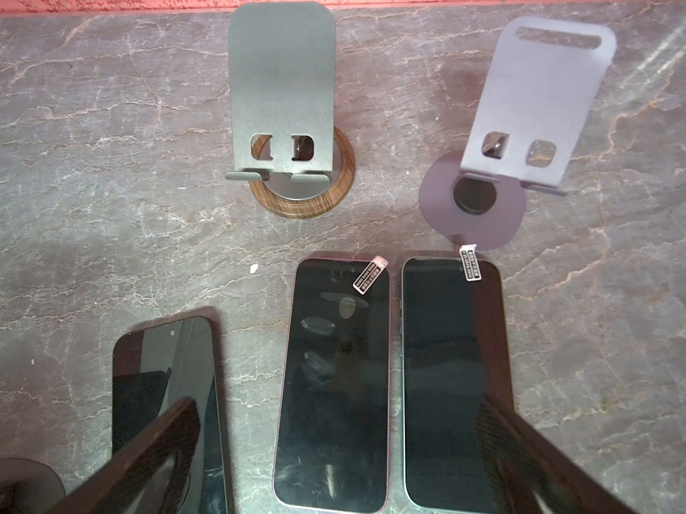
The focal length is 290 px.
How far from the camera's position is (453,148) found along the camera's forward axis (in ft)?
0.848

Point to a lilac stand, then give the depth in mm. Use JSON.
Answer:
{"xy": [536, 97], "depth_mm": 168}

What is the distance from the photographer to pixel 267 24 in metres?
0.170

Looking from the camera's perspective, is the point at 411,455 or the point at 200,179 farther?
the point at 200,179

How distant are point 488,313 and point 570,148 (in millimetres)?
106

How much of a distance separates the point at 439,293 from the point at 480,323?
3.2 cm

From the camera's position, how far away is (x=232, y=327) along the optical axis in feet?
0.700

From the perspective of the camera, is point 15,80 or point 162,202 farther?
point 15,80

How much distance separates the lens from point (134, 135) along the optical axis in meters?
0.265

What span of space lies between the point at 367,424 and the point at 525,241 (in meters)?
0.175

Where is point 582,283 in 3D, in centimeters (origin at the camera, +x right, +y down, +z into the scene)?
(17.8, 1.8, 22.3)

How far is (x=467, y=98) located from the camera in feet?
0.902

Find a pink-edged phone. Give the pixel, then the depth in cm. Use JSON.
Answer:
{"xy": [334, 382], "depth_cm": 19.4}

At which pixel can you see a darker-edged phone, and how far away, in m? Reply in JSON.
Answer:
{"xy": [447, 378], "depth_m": 0.195}

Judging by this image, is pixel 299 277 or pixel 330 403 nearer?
pixel 330 403

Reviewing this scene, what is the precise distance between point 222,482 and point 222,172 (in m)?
0.217

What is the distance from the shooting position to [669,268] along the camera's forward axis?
22.6cm

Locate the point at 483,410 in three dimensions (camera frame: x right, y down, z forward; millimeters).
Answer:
(43, 45, 93)

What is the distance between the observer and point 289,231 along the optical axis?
236 mm

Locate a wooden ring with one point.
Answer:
[305,209]

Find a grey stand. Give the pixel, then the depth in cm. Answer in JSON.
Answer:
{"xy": [281, 80], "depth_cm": 17.8}

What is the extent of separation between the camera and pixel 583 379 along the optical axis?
0.203m
